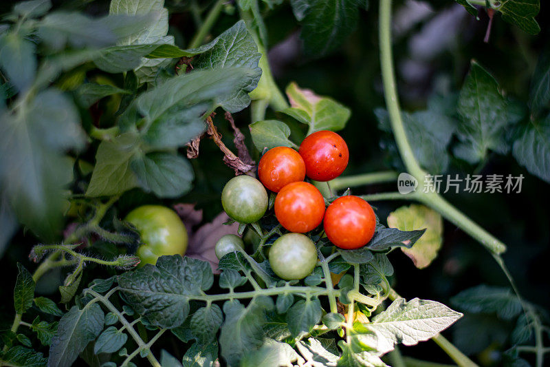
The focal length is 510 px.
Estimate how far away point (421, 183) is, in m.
0.350
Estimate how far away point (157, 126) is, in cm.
23.4
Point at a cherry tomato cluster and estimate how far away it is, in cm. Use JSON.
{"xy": [300, 202], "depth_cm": 25.1}
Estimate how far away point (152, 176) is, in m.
0.241
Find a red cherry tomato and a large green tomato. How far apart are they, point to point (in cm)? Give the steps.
Red cherry tomato: pixel (349, 222), depth ≈ 25.1 cm
Large green tomato: pixel (158, 233), depth ≈ 31.0 cm
Gap in the image plane ≈ 10.7 cm
Depth gap = 31.0 − 25.1 = 5.9 cm
Straight-line distance = √(gap in the image plane² + depth gap²) = √(10.7² + 5.9²) = 12.2 cm
